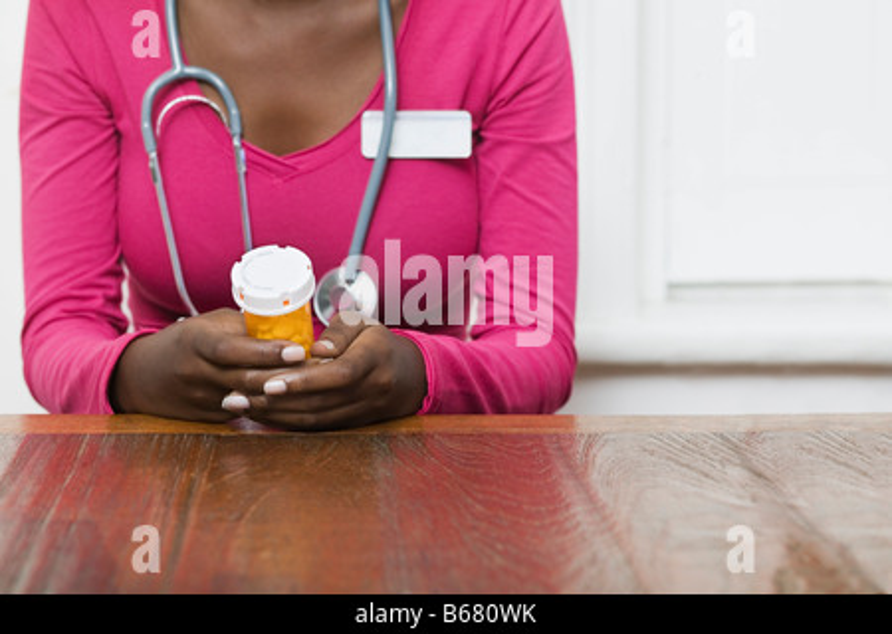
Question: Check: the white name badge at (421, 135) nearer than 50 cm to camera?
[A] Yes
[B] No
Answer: B

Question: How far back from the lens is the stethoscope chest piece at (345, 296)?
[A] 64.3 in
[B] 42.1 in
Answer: B

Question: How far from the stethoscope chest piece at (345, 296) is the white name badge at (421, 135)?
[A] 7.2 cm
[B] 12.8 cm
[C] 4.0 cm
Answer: B

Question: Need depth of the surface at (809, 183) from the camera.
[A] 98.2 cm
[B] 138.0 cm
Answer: B

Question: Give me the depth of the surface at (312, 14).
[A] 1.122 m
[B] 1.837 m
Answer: A

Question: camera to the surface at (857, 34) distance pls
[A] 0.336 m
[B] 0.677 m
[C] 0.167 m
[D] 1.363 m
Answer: D

